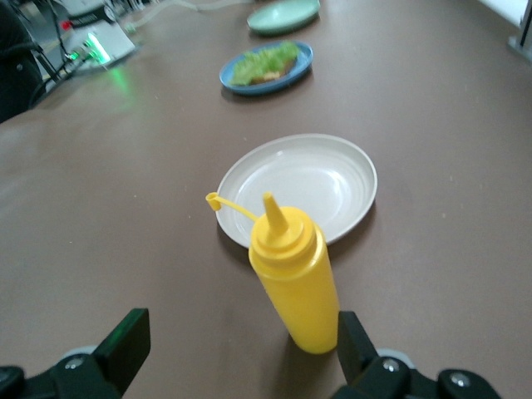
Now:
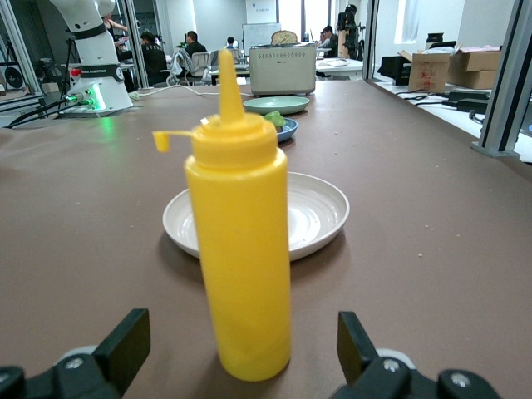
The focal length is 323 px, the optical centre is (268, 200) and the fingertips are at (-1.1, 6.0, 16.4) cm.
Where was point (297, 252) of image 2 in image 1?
[336, 239]
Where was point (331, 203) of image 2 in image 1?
[359, 168]
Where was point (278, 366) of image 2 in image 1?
[332, 346]
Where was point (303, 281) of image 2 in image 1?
[344, 257]
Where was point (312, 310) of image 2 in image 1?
[355, 286]
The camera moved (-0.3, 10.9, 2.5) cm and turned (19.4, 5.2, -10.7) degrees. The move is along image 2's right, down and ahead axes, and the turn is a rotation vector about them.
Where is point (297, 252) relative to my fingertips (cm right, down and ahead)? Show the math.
Same point in image 1: (336, 239)
Lens distortion: small
Without the rotation = (336, 239) rotated by (-19.4, -5.2, 10.7) degrees = (292, 368)
Shift in y = 368 - 252 = 116 px
Pixels from centre = 368 - 200 = 168 px
Depth = (focal length · move down - pixels from centre · move ahead) / shift = (323 · 10.9 - 168 · 2.5) / 116 = (3520.7 - 420) / 116 = 3100.7 / 116 = 26.7 cm
Right of the camera = (x - centre x) · depth / focal length = (297 - 268) · 26.7 / 323 = 2.4 cm
Down from the camera = (y - centre y) · depth / focal length = (252 - 200) · 26.7 / 323 = 4.3 cm
From the fingertips = (right, down, depth) - fingertips = (2.4, 4.3, 26.7) - (-1.1, 6.0, 16.4) = (3.5, -1.7, 10.3) cm
Between the fingers? no
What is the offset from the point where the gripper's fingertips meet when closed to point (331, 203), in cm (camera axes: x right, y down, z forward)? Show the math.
Same point in image 1: (359, 168)
Lens distortion: small
Without the rotation = (359, 168) rotated by (-19.4, -5.2, 10.7) degrees = (324, 293)
Shift in y = 293 - 203 = 90 px
Pixels from centre = 293 - 200 = 93 px
Depth = (focal length · move down - pixels from centre · move ahead) / shift = (323 · 10.9 - 93 · 2.5) / 90 = (3520.7 - 232.5) / 90 = 3288.2 / 90 = 36.5 cm
Right of the camera = (x - centre x) · depth / focal length = (331 - 268) · 36.5 / 323 = 7.1 cm
Down from the camera = (y - centre y) · depth / focal length = (203 - 200) · 36.5 / 323 = 0.3 cm
From the fingertips = (right, down, depth) - fingertips = (7.1, 0.3, 36.5) - (-1.1, 6.0, 16.4) = (8.2, -5.7, 20.1) cm
Between the fingers? no
